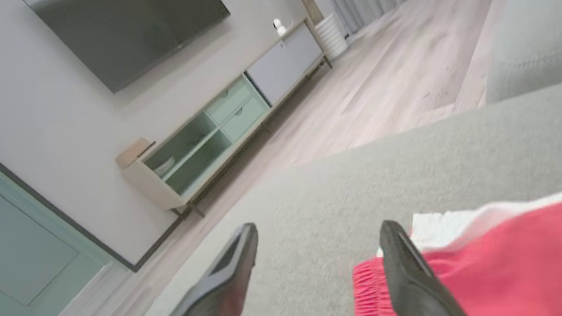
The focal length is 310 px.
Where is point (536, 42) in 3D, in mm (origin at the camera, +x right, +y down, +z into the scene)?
(329, -151, 384)

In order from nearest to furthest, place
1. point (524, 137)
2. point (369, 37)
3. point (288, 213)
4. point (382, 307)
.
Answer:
1. point (382, 307)
2. point (524, 137)
3. point (288, 213)
4. point (369, 37)

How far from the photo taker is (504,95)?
0.41 m

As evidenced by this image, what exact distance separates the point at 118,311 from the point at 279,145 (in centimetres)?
137.1

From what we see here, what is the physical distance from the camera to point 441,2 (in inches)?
91.91

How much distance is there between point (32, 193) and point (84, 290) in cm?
114.3

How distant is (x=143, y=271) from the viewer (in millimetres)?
1932

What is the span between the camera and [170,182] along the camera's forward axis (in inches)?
80.04

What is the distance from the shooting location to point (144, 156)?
73.27 inches

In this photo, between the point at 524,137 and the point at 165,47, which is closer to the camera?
the point at 524,137

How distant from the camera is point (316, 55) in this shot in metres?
2.92

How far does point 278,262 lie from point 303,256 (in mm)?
34

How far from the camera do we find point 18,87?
1880mm

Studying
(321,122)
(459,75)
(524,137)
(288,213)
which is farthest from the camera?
(321,122)

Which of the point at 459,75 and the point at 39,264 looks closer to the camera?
the point at 459,75

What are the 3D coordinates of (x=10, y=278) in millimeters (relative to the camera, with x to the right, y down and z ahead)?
(-1987, 879, 2293)

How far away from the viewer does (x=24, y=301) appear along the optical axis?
2.31m

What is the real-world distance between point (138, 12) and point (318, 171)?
2.34 m

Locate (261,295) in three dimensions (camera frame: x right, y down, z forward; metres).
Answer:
(-0.019, 0.125, 0.269)

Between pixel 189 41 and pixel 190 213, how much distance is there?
1.26 metres

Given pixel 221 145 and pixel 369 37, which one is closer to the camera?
pixel 221 145

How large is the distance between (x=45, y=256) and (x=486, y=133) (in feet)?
10.04

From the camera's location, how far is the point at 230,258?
91 millimetres
